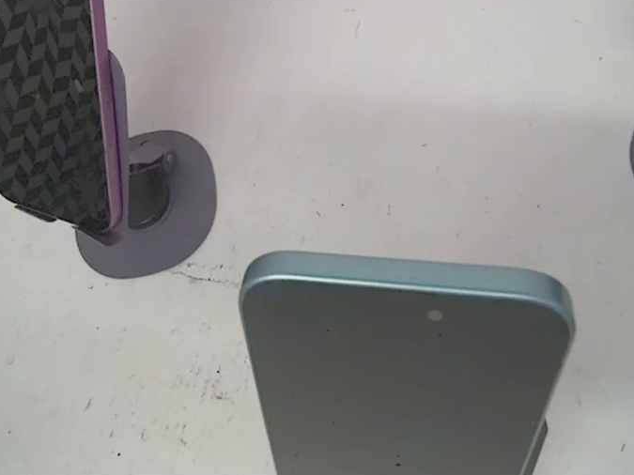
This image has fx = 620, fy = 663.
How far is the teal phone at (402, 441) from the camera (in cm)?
16.4
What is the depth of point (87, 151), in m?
0.263
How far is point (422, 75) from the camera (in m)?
0.344
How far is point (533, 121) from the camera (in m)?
0.322
